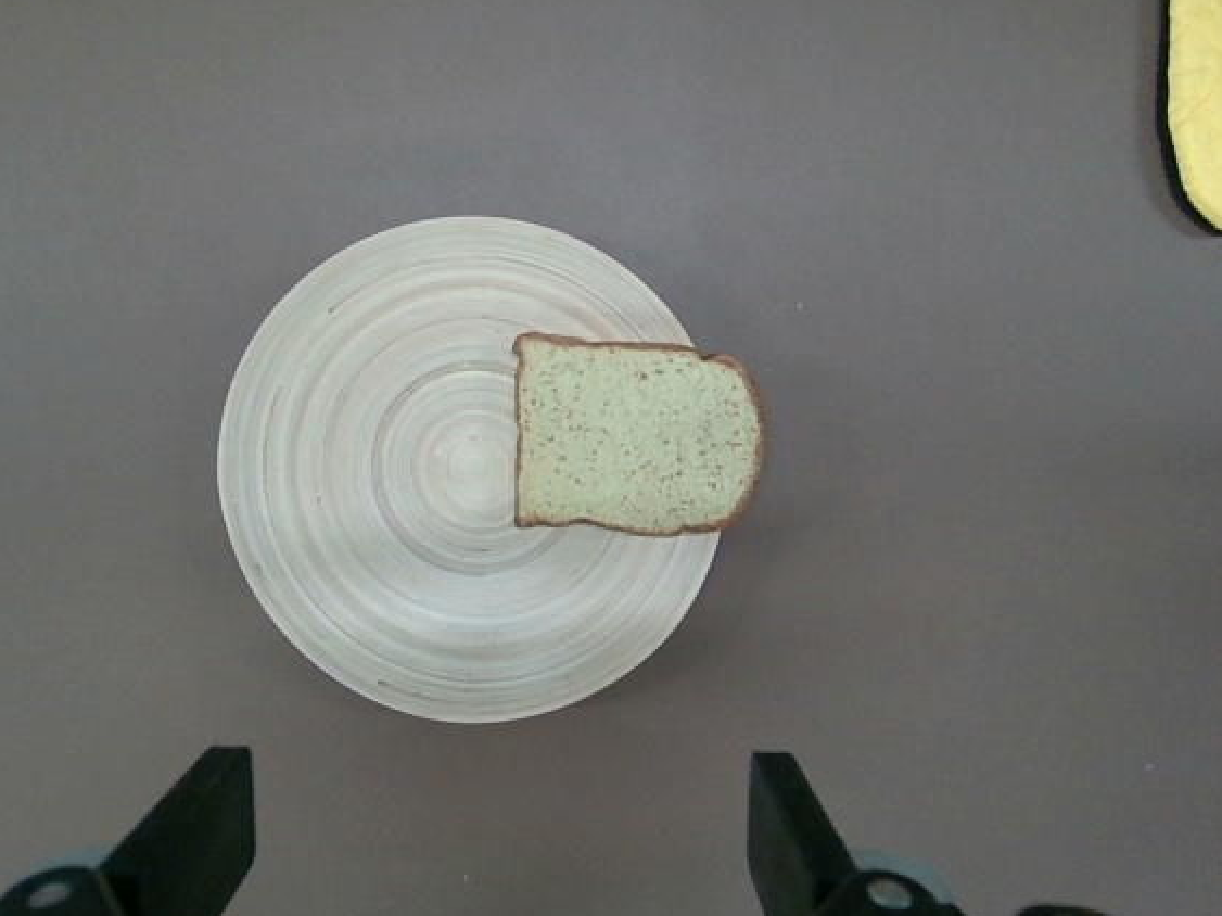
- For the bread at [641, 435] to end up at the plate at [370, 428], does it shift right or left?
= left
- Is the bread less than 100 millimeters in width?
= Nope.
